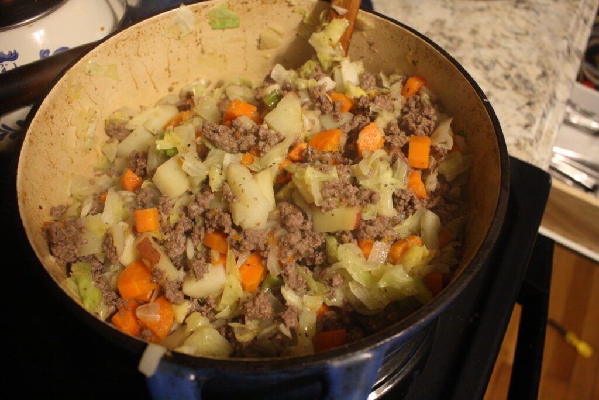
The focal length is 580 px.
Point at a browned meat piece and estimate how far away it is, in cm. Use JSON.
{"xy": [65, 239], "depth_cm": 30.3}
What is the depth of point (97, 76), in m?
0.36
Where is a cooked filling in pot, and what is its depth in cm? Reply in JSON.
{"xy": [267, 211], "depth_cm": 32.2}
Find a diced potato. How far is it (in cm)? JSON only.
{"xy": [247, 199], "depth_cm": 31.4}
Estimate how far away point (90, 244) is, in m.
0.32
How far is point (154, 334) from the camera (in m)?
0.30
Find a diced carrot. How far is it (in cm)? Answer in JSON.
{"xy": [161, 319], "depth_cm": 30.2}
